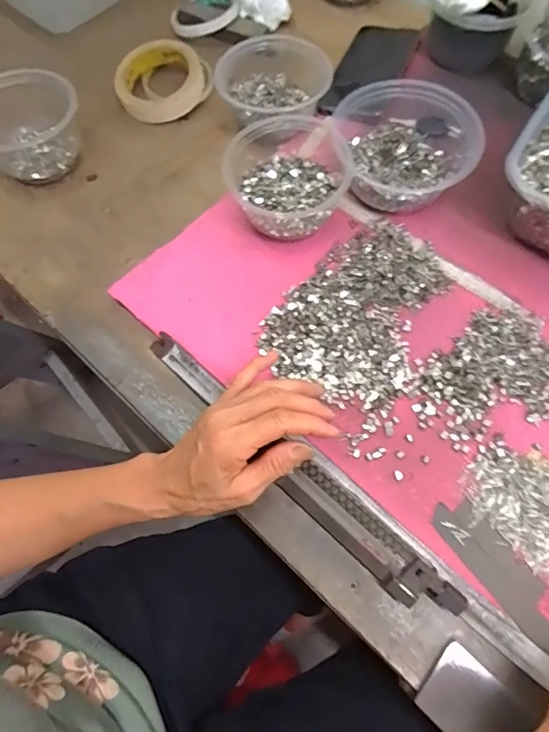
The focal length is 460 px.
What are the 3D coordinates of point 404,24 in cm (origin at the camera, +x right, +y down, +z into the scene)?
(16.4, -43.2, 58.3)

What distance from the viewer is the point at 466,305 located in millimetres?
415

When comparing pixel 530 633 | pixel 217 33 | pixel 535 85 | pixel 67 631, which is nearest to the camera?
pixel 530 633

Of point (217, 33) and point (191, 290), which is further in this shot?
point (217, 33)

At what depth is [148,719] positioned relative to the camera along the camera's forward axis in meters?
0.385

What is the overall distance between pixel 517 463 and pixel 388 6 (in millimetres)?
593

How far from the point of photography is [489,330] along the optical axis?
402 millimetres

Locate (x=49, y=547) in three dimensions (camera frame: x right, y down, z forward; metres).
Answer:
(-0.171, 0.138, 0.350)

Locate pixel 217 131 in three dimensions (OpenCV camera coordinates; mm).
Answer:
(-64, -265, 519)

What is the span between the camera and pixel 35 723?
0.841ft

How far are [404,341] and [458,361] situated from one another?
0.048 meters

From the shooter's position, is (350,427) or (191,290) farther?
(191,290)

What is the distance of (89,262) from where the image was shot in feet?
1.502

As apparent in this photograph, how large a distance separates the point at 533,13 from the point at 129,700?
766 mm

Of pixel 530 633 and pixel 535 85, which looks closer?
pixel 530 633

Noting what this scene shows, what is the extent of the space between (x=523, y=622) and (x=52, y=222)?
1.778 feet

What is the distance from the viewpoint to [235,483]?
1.064 feet

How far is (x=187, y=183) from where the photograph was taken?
49.4 cm

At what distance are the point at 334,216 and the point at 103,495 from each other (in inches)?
12.77

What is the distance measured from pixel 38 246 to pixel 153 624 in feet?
1.312

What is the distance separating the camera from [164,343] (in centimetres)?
40.8

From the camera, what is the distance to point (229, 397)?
0.355 metres

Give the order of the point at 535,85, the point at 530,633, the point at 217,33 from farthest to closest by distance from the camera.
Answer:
the point at 217,33, the point at 535,85, the point at 530,633
